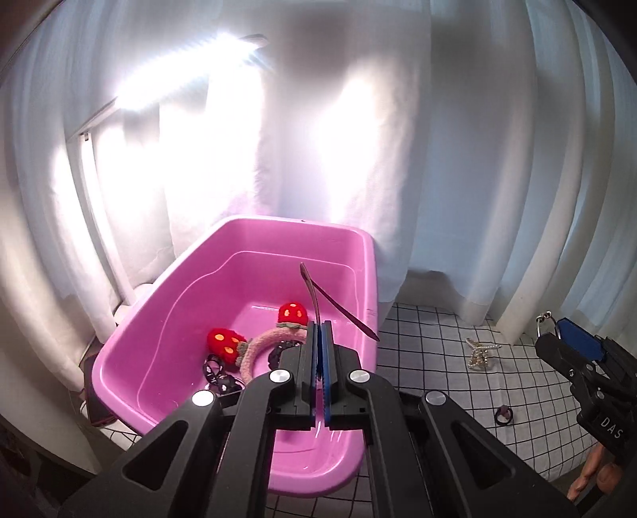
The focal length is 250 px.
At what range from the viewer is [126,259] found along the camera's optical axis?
0.400 m

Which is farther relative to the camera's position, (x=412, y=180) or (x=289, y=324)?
(x=289, y=324)

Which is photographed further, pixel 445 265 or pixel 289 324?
pixel 445 265

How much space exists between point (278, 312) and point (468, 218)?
1.275 ft

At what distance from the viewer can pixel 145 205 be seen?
16.85 inches

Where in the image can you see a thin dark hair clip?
(337, 305)

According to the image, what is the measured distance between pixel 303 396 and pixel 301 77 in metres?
0.415

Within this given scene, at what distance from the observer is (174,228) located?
43.9 centimetres

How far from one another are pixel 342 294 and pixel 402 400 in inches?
14.04

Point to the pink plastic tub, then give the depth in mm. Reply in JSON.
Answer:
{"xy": [167, 303], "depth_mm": 258}

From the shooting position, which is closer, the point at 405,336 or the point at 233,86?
the point at 233,86

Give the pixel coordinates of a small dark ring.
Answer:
[504,414]

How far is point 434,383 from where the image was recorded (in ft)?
1.152

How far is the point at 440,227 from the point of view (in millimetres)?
419

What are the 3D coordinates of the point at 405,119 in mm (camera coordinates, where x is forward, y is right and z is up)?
(250, 108, 184)

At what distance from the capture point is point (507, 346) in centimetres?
40.2

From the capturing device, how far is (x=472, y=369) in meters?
0.367

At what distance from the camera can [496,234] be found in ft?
1.085

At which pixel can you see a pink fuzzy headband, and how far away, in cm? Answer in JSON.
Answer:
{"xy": [259, 347], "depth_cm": 37.6}

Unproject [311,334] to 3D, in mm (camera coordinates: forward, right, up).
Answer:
(109, -3, -31)

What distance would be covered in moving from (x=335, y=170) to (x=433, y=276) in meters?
0.294
